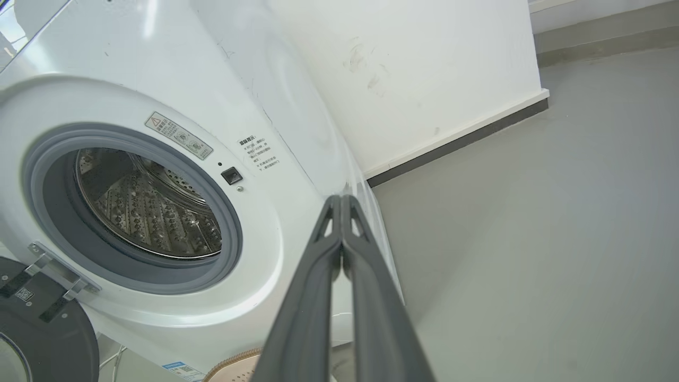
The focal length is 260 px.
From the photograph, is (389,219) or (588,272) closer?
(588,272)

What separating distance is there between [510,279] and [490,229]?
15.3 centimetres

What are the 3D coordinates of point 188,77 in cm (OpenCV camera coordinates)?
(-16.8, -12.2, 28.8)

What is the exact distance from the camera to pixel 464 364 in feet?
1.574

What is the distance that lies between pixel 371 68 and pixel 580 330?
0.845m

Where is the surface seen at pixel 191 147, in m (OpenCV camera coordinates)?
(-0.201, -0.054, 0.355)

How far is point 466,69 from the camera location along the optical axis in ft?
2.870

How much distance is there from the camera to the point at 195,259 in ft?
1.932

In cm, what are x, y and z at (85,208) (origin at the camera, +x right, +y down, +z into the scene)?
(-49.7, 4.2, 49.4)

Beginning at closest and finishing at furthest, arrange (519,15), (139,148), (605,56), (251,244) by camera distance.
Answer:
1. (139,148)
2. (251,244)
3. (519,15)
4. (605,56)

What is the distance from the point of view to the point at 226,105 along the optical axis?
305 mm

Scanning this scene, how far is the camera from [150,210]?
0.739m

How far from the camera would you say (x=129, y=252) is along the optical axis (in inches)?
21.53

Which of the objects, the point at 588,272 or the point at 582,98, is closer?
the point at 588,272

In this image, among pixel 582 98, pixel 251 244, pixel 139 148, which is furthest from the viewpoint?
pixel 582 98

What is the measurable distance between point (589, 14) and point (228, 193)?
177.0 cm

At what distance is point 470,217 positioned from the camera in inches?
29.21

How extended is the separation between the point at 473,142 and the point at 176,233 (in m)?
1.071

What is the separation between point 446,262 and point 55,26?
0.796 metres

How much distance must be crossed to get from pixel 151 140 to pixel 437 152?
93.0 centimetres

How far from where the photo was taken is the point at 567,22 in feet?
4.063

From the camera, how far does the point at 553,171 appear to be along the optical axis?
2.370ft

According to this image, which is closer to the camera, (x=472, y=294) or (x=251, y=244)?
(x=251, y=244)
